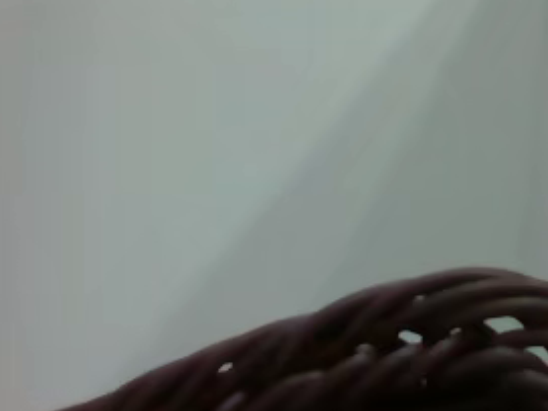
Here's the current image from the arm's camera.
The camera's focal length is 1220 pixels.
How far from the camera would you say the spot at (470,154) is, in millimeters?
The range from the camera to the spot at (470,154) is 1293 mm.
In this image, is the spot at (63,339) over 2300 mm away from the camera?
No
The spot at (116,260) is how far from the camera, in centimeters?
Looking through the camera, the spot at (116,260) is about 121.4 cm away.
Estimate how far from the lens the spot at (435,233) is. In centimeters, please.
The distance between the lens and the spot at (435,233) is 126.8 cm.
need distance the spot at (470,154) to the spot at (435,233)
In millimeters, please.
Between the spot at (470,154) and the spot at (435,233), the distance is 96 mm.
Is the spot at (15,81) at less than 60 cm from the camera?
No
